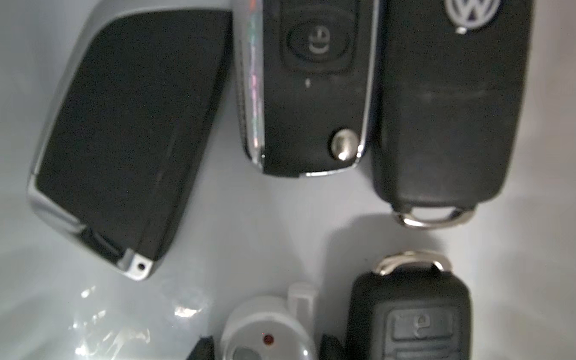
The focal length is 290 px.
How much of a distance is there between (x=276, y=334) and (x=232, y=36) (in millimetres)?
75

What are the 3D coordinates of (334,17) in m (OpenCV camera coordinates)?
(0.010, -0.034, 0.066)

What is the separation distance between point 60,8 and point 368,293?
114 mm

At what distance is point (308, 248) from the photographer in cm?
9.3

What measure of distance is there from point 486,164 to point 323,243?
4.8 centimetres

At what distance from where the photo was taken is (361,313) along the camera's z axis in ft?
0.28

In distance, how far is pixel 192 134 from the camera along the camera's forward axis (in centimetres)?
7.3

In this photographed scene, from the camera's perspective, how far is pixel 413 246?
0.09 meters

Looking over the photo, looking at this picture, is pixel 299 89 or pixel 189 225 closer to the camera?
pixel 299 89

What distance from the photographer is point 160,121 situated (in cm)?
7.2

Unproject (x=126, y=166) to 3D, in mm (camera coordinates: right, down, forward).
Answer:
(-42, -3, 73)

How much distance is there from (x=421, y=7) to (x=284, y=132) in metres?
0.04

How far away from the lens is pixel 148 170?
0.241ft

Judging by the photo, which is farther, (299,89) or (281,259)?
(281,259)

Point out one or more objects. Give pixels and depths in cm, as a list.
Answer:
- badge key [453,77]: 6.9 cm
- flip key [306,50]: 6.7 cm
- three-button key [408,358]: 8.0 cm
- smart key [132,139]: 7.2 cm

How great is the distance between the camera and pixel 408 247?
94 mm

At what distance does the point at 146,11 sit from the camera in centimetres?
6.9
